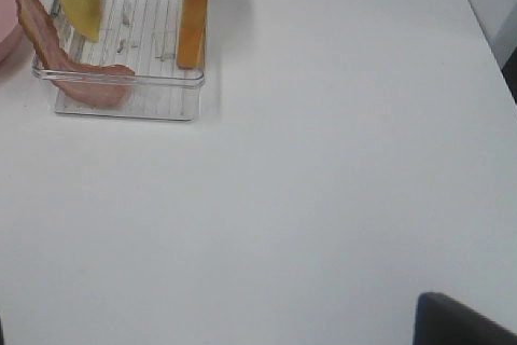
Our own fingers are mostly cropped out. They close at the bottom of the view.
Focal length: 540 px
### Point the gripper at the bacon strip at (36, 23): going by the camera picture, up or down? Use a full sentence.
Seen from the hand camera, aiming at the bacon strip at (36, 23) calls for a shift up.

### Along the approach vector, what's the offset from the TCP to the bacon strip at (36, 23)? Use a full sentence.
Counting only the direction the gripper points, the bacon strip at (36, 23) is ahead of the jaw tips by 33.2 cm.

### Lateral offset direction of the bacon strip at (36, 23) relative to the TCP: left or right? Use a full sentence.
Measured against the claw, the bacon strip at (36, 23) lies left.

